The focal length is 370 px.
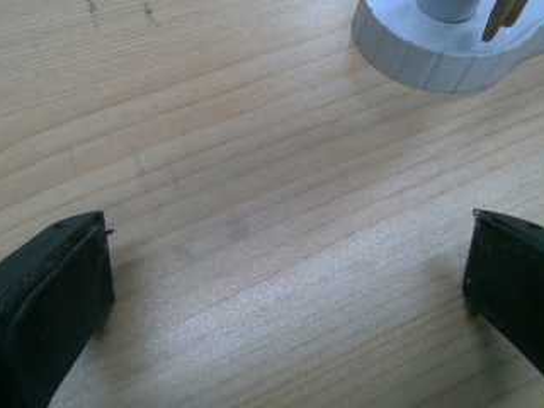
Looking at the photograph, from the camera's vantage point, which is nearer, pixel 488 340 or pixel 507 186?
pixel 488 340

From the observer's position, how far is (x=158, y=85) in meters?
0.125

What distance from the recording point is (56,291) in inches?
2.49

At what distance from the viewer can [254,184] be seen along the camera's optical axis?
11.0cm

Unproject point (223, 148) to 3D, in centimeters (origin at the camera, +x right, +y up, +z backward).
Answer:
(-1.5, 1.7, -11.5)

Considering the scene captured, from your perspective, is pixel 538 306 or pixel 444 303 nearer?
pixel 538 306

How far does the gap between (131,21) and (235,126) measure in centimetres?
6.6

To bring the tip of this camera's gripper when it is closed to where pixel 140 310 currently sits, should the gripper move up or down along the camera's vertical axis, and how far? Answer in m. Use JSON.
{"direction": "down", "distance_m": 0.020}

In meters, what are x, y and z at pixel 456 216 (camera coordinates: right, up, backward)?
(0.052, -0.004, -0.108)

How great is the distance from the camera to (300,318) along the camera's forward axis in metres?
0.093

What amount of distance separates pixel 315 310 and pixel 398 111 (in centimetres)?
7.2

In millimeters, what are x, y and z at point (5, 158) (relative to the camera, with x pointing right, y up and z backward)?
(-83, 14, -109)

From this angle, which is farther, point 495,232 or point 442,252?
point 442,252

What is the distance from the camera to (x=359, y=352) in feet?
0.296

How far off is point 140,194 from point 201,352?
0.048 m

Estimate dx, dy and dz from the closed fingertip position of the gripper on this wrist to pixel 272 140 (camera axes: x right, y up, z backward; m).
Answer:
(-0.002, 0.028, -0.003)

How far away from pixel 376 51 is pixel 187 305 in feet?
0.340

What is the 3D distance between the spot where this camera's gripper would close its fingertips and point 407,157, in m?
0.045

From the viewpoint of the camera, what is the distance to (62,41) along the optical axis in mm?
133

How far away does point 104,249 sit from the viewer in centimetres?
8.0

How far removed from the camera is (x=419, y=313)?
0.312ft

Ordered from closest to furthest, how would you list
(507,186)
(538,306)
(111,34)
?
(538,306)
(507,186)
(111,34)

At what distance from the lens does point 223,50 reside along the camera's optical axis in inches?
5.28

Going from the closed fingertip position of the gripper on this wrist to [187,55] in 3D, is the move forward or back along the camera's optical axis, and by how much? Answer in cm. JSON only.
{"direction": "forward", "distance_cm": 1.8}

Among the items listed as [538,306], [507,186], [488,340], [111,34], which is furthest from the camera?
[111,34]

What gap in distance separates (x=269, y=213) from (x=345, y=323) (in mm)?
36

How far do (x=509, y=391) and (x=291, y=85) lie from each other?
104 mm
